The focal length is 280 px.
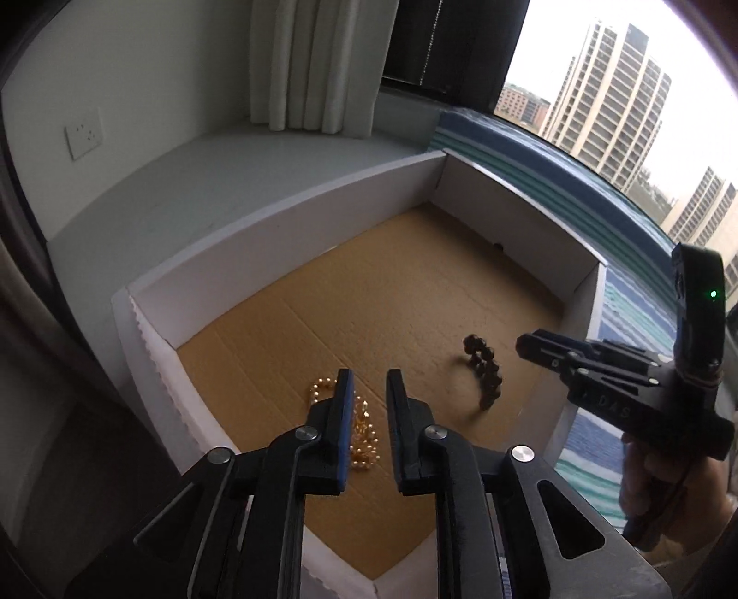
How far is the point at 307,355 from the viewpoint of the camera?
262 mm

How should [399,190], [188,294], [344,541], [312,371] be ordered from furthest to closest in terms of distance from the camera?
1. [399,190]
2. [312,371]
3. [188,294]
4. [344,541]

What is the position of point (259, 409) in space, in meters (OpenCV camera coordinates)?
(-0.093, 0.090, 0.224)

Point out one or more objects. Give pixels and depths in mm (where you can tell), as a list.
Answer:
- shallow white box (286, 231): 259 mm
- dark bead bracelet (485, 373)
- gold bead necklace (365, 438)

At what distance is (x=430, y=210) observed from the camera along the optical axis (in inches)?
17.20

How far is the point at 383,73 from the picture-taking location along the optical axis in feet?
2.071

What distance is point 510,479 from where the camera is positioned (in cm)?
5.7

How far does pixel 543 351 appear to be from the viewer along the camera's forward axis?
0.167 m

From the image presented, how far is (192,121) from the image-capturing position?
509mm

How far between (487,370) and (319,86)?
662mm

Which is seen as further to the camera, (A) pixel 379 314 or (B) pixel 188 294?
(A) pixel 379 314

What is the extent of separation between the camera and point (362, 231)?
1.197 ft

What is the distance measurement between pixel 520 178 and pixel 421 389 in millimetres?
576

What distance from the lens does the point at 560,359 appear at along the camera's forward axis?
0.496ft

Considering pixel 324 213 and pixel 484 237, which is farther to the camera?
pixel 484 237

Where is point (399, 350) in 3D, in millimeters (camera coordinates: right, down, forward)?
(33, 44, 280)

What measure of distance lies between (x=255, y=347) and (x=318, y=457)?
205 mm

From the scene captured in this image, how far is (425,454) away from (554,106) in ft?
2.894
